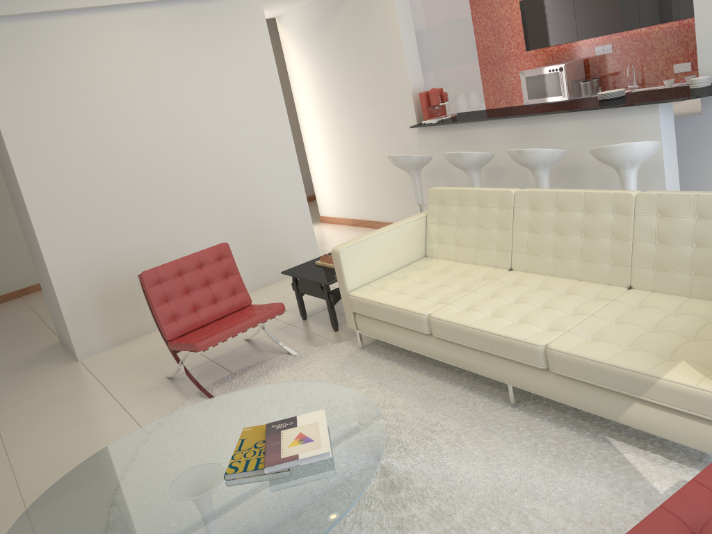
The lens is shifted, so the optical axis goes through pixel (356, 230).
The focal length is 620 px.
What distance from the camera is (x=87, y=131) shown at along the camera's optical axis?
5.06 meters

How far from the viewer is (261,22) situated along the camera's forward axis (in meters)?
5.90

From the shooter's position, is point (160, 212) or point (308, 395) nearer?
point (308, 395)

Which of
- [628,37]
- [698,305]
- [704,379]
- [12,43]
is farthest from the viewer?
[628,37]

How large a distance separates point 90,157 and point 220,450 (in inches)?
133

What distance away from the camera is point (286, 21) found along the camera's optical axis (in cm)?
775

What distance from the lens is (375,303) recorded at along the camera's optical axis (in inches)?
150

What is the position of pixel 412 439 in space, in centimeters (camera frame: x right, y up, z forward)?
(28, -103, 304)

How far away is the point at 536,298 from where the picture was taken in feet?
10.9

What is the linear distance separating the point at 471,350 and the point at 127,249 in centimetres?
335

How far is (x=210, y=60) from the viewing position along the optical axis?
5628mm

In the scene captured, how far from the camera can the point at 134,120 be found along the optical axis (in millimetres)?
5274

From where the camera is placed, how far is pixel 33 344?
586 cm

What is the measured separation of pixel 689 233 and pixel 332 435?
1.93 meters

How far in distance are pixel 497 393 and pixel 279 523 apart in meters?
1.62

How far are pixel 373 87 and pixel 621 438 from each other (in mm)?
4868

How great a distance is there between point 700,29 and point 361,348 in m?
3.43

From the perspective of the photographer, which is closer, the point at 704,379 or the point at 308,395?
the point at 704,379

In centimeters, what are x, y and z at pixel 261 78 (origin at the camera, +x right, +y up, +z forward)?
(-92, 146, 594)

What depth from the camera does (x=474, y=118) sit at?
5.73m

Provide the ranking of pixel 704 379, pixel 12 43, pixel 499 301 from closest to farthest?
1. pixel 704 379
2. pixel 499 301
3. pixel 12 43

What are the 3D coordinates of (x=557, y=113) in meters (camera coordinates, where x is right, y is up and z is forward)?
(1.65, 0.95, 5.02)

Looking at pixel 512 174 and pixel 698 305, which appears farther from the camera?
pixel 512 174
